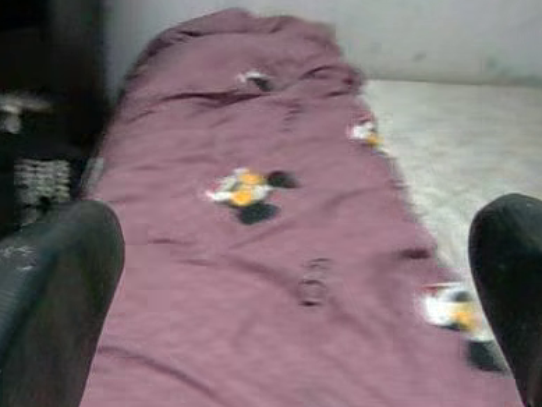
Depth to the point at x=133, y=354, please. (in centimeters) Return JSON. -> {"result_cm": 49.2}
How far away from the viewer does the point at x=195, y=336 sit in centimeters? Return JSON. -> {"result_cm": 51.9}
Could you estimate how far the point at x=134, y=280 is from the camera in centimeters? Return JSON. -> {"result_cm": 59.5}
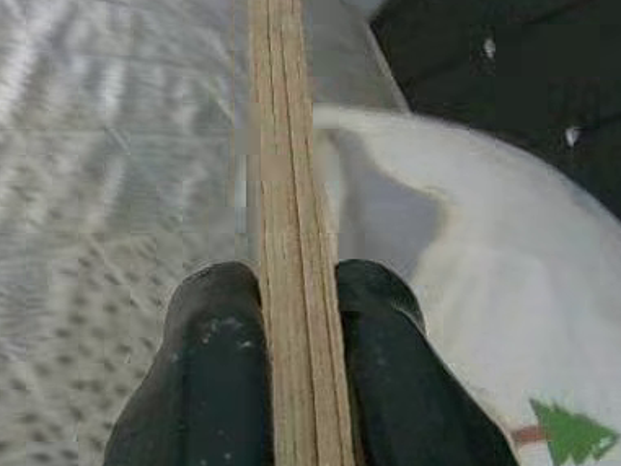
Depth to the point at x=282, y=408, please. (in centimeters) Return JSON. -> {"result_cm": 6.7}
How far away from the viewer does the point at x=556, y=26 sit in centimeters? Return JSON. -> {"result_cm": 93.4}
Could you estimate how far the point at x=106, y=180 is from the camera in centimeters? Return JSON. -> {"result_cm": 45.0}
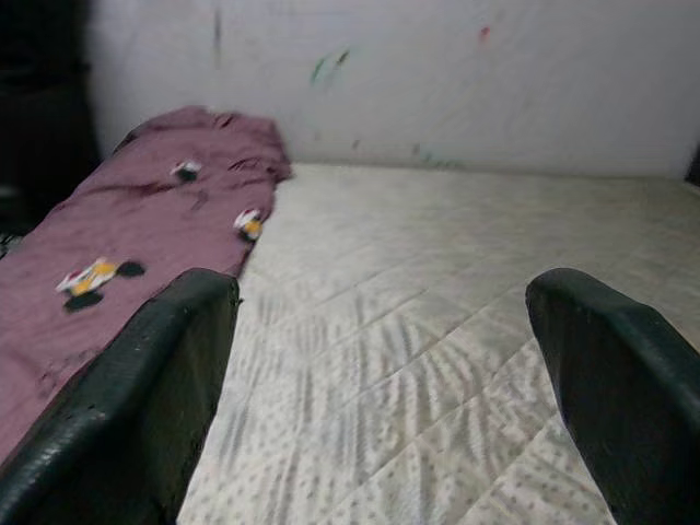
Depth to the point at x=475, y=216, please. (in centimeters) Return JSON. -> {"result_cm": 106.2}
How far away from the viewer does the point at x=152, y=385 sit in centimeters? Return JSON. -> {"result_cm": 6.2}
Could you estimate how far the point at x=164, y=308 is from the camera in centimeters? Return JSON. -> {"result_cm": 7.5}
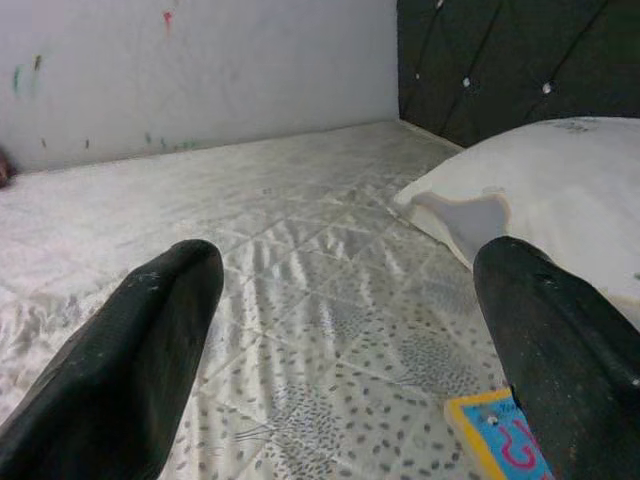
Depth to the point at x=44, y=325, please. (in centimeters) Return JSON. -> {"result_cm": 52.6}
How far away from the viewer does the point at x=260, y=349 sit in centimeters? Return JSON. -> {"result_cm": 44.7}
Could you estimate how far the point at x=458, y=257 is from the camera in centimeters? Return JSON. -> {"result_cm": 56.2}
